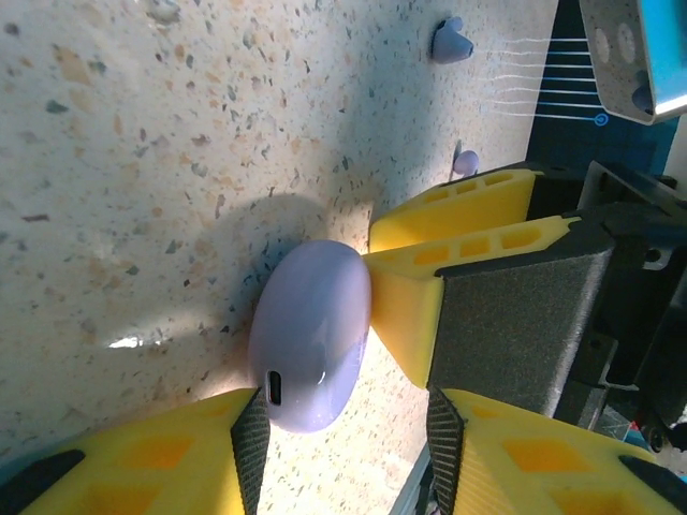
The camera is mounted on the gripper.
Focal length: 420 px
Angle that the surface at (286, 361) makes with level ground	67°
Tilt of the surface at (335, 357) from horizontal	11°
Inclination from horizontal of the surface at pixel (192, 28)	0°
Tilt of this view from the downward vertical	64°
